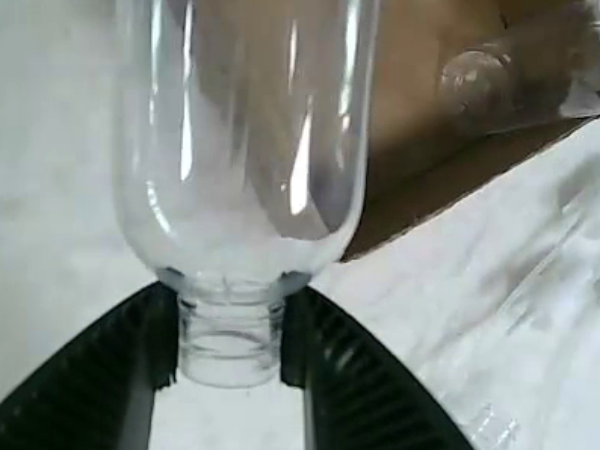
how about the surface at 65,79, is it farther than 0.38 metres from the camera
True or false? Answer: false
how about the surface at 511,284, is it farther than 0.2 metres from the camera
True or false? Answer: true
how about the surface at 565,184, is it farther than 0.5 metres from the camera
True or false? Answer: false
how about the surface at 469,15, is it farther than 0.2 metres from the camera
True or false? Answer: true
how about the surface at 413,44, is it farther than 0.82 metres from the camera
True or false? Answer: false
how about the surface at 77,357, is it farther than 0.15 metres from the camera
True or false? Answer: false
